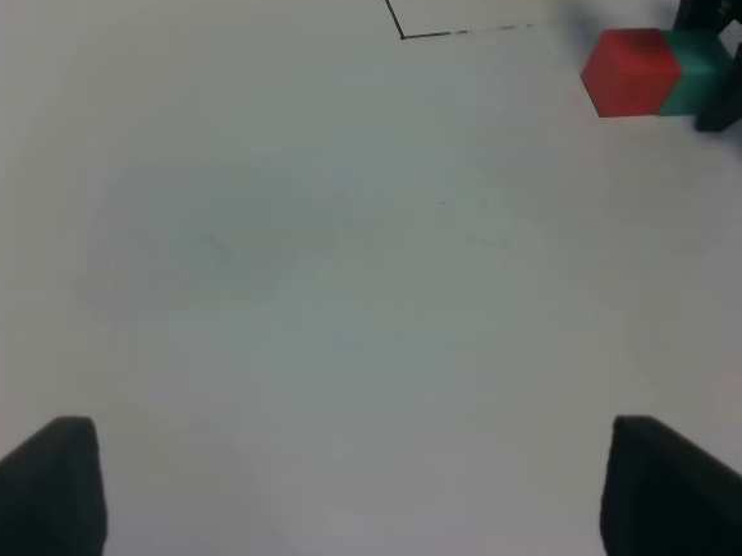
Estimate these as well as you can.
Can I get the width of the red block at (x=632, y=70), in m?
About 0.059 m.
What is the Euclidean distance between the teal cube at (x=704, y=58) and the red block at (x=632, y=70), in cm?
About 4.6 cm.
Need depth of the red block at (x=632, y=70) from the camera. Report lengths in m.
About 0.455 m.
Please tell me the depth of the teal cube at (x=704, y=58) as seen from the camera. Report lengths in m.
About 0.461 m.
